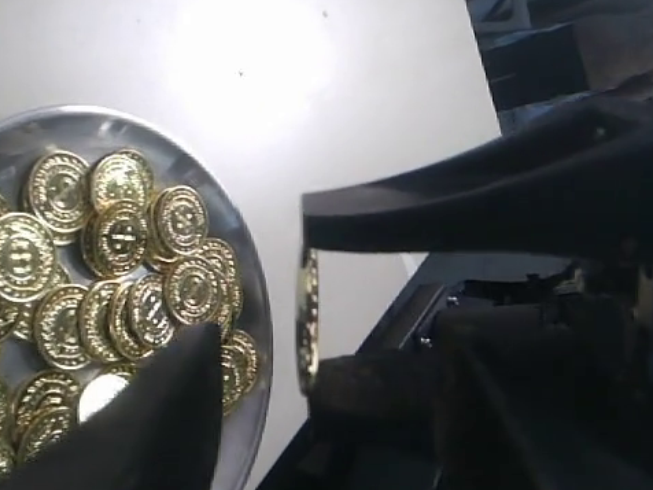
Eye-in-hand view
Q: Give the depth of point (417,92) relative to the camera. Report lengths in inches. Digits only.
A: 26
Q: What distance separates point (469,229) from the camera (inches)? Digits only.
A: 5
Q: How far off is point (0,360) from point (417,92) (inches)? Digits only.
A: 19
